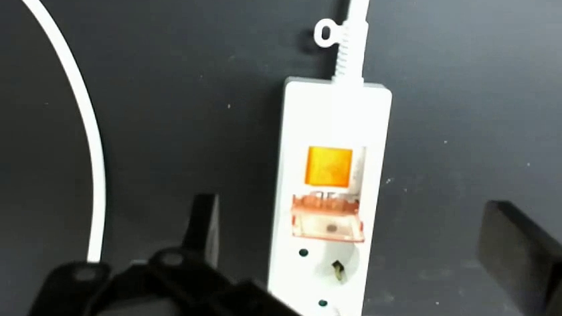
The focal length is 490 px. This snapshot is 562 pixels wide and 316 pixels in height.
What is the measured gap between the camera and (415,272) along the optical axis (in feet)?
0.964

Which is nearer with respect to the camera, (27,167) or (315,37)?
(315,37)

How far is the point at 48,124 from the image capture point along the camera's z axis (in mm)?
275

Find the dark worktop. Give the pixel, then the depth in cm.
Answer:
(471, 118), 27.2 cm

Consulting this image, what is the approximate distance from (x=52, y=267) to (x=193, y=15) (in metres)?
0.175

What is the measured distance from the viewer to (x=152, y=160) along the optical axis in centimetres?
27.9

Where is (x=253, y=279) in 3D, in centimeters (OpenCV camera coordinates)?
(-1.7, 7.3, 29.6)

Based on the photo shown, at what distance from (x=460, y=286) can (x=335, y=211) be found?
104mm

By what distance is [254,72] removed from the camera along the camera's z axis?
0.876ft

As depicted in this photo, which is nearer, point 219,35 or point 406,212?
point 219,35

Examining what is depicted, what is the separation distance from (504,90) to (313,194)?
118mm

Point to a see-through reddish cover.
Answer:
(329, 225)

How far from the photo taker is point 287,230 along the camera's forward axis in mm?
258

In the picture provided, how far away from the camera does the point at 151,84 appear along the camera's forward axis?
0.269 m

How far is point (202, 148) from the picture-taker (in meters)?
0.277

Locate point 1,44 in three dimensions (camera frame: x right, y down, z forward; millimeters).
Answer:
(-154, -62, 264)

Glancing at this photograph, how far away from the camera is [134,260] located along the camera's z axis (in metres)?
0.294

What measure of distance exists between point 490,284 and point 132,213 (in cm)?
21.6
